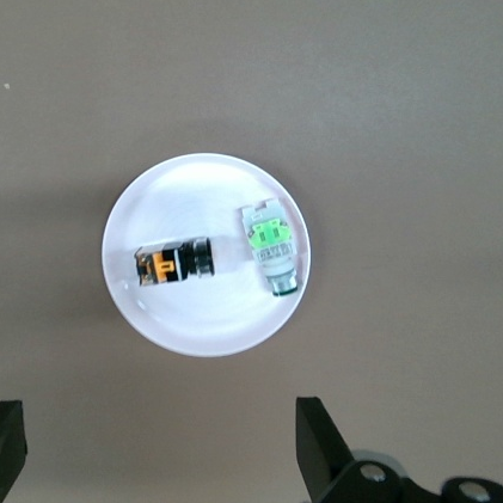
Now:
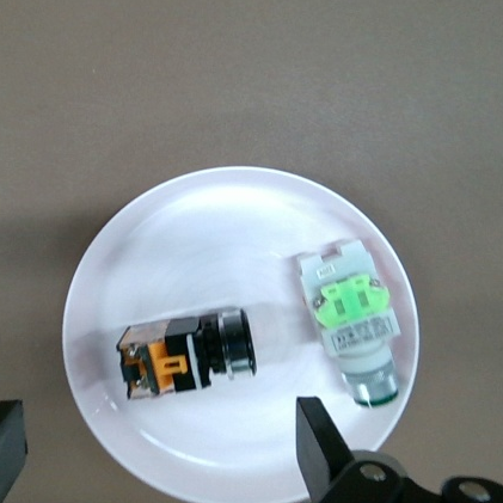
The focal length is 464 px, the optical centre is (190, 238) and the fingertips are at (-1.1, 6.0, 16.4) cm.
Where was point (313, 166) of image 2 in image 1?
[255, 153]
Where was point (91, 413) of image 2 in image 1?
[117, 295]
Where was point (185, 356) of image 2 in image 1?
[173, 261]
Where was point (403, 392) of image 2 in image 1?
[300, 288]
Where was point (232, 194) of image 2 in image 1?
[205, 169]
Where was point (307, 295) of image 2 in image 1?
[246, 230]
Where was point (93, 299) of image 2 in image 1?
[121, 229]
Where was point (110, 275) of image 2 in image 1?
[131, 215]
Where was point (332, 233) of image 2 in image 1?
[264, 194]
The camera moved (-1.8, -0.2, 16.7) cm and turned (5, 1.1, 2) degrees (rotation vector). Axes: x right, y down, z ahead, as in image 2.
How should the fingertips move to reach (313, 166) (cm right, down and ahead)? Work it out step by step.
In image 1: (255, 153)
Lens distortion: small
With the camera's turn undone = (255, 153) rotated by (-5, -1.1, -2) degrees = (243, 192)
Disparity in x = 243 - 313 = -70 px
Pixels from centre = 243 - 190 = 53 px
Depth = (focal length × move right - pixels from centre × move ahead) / disparity = (464 × (-1.8) - 53 × 16.7) / (-70) = (-835.2 - 885.1) / (-70) = -1720.3 / (-70) = 24.6 cm
Right of the camera = (x - centre x) × depth / focal length = (313 - 190) × 24.6 / 464 = 6.5 cm
Down from the camera = (y - centre y) × depth / focal length = (166 - 238) × 24.6 / 464 = -3.8 cm
Offset = (right, down, depth) - fingertips = (6.5, -3.8, 24.6) - (-1.1, 6.0, 16.4) = (7.6, -9.8, 8.2) cm
If I closed now, would that point be between the fingertips? no
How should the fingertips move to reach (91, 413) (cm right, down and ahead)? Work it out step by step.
In image 1: (117, 295)
Lens distortion: small
With the camera's turn undone = (117, 295) rotated by (-5, -1.1, -2) degrees = (109, 340)
Disparity in y = 340 - 413 = -73 px
Pixels from centre = 340 - 238 = 102 px
Depth = (focal length × move down - pixels from centre × move ahead) / disparity = (464 × (-0.2) - 102 × 16.7) / (-73) = (-92.8 - 1703.4) / (-73) = -1796.2 / (-73) = 24.6 cm
Right of the camera = (x - centre x) × depth / focal length = (91 - 190) × 24.6 / 464 = -5.2 cm
Down from the camera = (y - centre y) × depth / focal length = (413 - 238) × 24.6 / 464 = 9.3 cm
Offset = (right, down, depth) - fingertips = (-5.2, 9.3, 24.6) - (-1.1, 6.0, 16.4) = (-4.1, 3.3, 8.2) cm
If I closed now, would that point be between the fingertips? no
